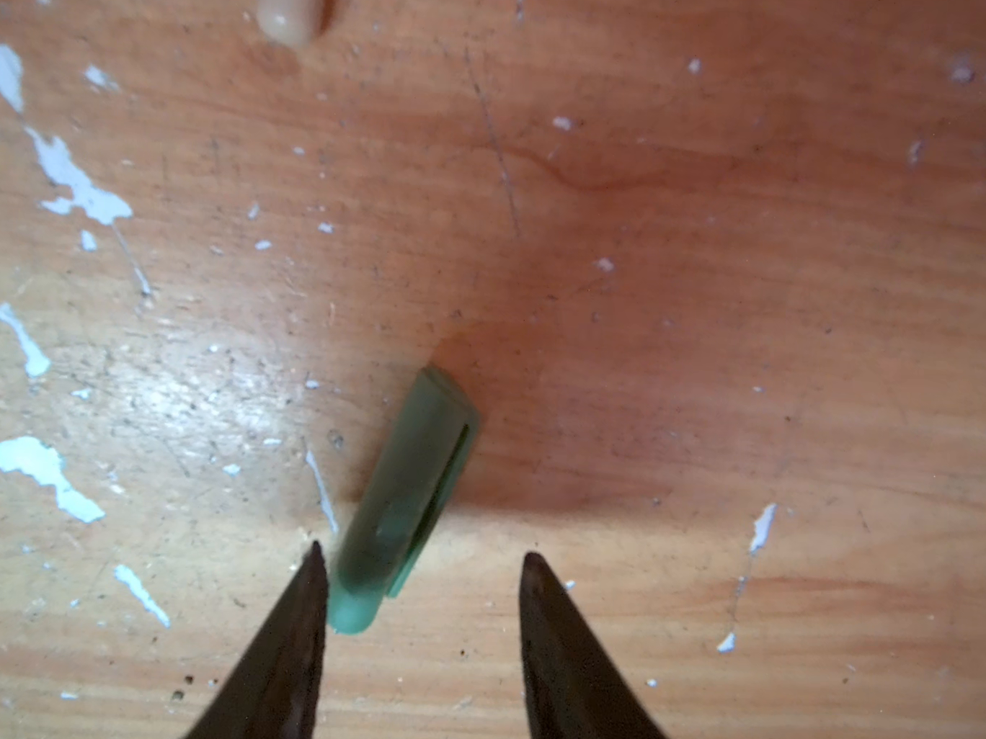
The forward distance from the fingertips along the gripper's pointing direction to the green pen cap is 0.010 m.
To center the green pen cap on the tool axis, the gripper moves 0.002 m to the left and 0.012 m up.
